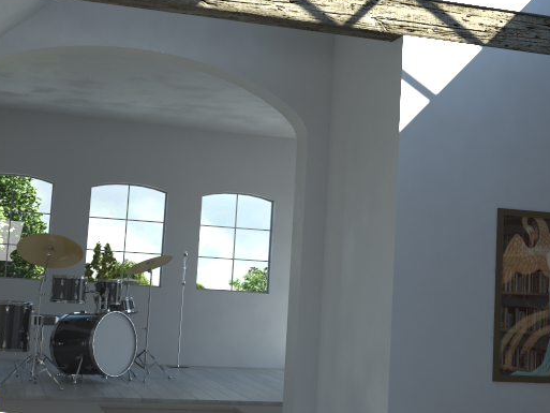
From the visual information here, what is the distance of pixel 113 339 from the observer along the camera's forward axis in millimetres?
9241

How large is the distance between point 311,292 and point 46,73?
3.89 metres

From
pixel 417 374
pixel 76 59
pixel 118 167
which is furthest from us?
pixel 118 167

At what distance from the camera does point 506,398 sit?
19.0 feet

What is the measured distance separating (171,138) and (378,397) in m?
6.74

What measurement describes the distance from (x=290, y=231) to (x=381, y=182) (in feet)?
20.7

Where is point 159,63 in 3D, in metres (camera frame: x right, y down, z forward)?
(-1.04, -1.28, 8.47)

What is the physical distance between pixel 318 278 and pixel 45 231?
5.55m

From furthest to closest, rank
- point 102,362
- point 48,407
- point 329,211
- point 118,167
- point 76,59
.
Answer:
point 118,167
point 102,362
point 76,59
point 48,407
point 329,211

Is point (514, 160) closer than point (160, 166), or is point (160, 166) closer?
point (514, 160)

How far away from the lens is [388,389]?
5.59m

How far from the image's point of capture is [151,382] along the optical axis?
953 cm

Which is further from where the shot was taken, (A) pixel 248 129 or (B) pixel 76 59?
(A) pixel 248 129

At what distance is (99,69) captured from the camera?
8835mm

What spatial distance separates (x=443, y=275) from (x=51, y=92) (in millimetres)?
5783

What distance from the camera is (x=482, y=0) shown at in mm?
5934

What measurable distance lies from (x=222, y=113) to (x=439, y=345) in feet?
18.5

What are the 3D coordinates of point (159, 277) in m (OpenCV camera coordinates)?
(-1.44, 0.88, 11.81)

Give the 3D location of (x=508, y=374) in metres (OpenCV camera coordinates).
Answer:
(1.41, 1.02, 5.81)

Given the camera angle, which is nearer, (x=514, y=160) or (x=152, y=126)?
(x=514, y=160)

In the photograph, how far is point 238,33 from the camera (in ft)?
22.3

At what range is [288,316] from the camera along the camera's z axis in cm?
700

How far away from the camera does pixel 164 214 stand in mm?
11865
